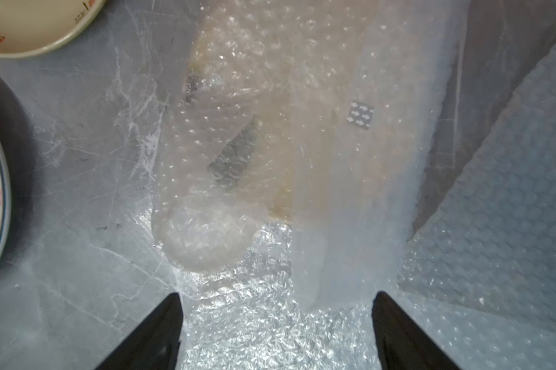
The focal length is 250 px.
Operator: I need the approach-axis distance from the fingertips to the bubble wrap seen at (522,249).
Robot: Ignoring sideways offset, the bubble wrap seen at (522,249) is ahead of the fingertips along the gripper's pointing direction by 74 mm.
Operator: What's the sideways correction so the jaws line up with the bubble wrap seen at (522,249)?
Robot: Lining my fingers up with the bubble wrap seen at (522,249) takes a sideways move of 177 mm to the right.
